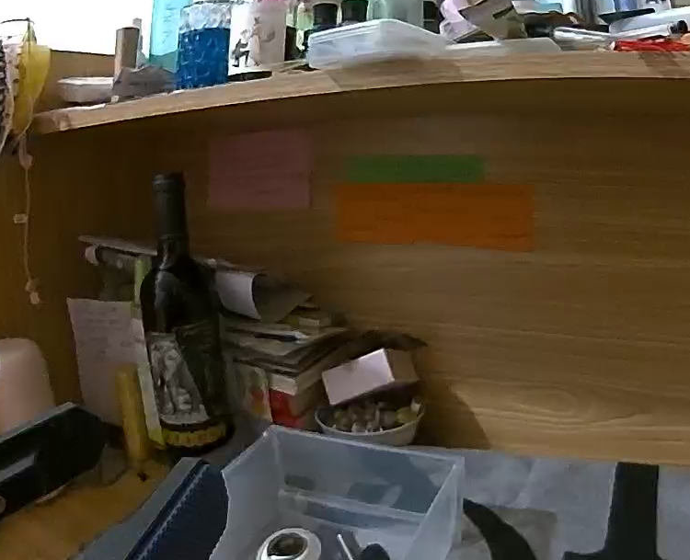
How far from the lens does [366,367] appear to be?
53.6 centimetres

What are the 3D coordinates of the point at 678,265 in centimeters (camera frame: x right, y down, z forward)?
(29.7, -1.6, 44.7)

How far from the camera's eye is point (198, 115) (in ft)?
1.49

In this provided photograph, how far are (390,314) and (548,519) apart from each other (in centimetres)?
26.8

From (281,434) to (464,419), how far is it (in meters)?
0.22

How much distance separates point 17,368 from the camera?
462 millimetres

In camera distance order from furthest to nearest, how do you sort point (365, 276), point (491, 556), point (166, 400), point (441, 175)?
point (365, 276)
point (441, 175)
point (166, 400)
point (491, 556)

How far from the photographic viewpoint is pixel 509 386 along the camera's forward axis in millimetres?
546

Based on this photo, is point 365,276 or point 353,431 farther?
point 365,276

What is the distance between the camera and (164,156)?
70.8 centimetres

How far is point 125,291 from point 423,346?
334 millimetres

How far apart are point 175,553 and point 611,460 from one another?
528 mm

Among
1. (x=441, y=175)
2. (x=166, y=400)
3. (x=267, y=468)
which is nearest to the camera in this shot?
(x=267, y=468)

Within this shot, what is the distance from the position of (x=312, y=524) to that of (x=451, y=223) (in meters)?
0.31

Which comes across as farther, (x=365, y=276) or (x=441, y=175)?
(x=365, y=276)

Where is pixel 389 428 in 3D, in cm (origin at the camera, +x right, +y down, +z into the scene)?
(4.0, 14.1, 52.4)

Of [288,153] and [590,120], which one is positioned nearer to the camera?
[590,120]

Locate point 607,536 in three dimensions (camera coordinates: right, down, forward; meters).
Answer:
(0.198, 0.202, 0.375)

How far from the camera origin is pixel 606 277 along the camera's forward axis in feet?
1.58

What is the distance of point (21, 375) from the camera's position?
0.46 meters

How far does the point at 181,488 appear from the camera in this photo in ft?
0.32

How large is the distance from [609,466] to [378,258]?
0.31 m

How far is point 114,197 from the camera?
64.3 cm
